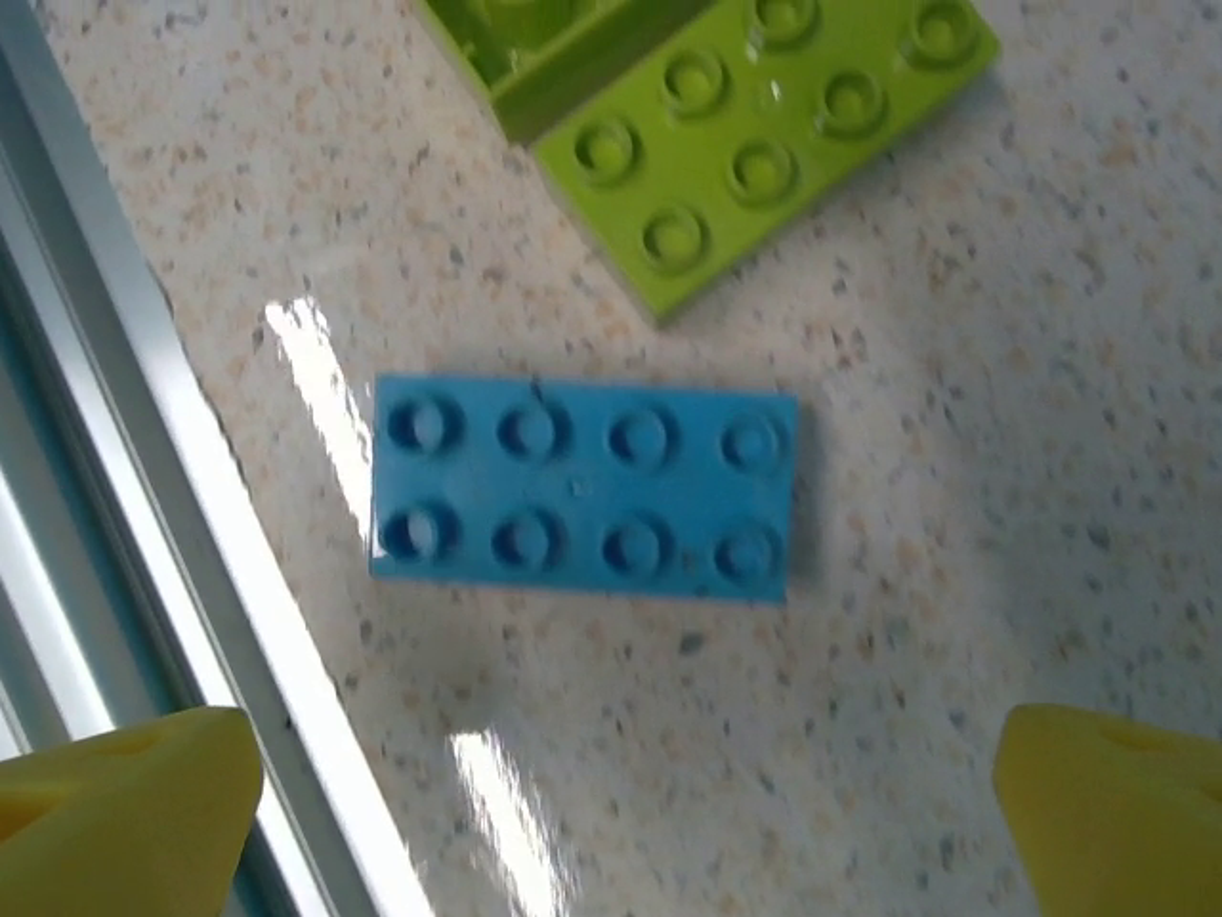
Operator: If you traced a finger across the picture starting from its right side, would it hit the blue lego at (510, 482) after the green brick at (766, 100)?
Robot: yes
Operator: If the green brick at (766, 100) is pushed straight away from the blue lego at (510, 482), which way does the green brick at (766, 100) slide in the image, right or left?
Robot: right
